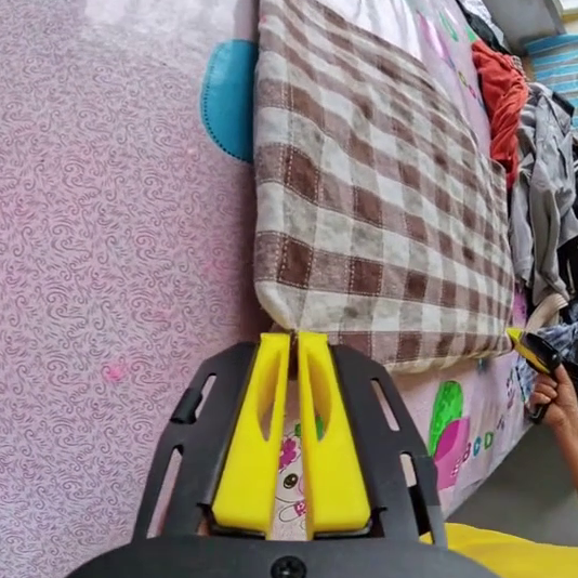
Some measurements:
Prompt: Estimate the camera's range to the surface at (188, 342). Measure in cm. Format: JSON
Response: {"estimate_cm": 21.0}

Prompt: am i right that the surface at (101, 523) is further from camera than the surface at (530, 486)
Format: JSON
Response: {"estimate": false}

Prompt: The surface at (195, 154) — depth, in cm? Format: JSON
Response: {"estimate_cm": 22.0}

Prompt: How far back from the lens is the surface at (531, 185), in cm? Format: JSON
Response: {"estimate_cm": 67.5}

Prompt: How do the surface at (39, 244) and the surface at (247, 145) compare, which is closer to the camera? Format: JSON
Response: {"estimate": "surface at (39, 244)"}

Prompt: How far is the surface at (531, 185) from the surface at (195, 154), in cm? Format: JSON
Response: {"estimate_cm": 88.9}

